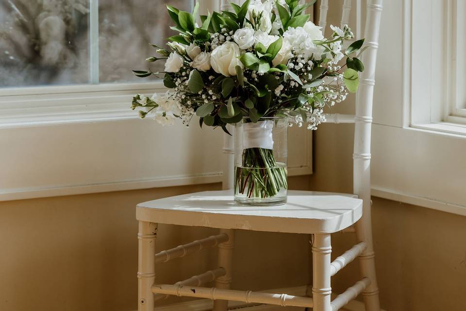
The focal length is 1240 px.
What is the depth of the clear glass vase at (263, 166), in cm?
245.4
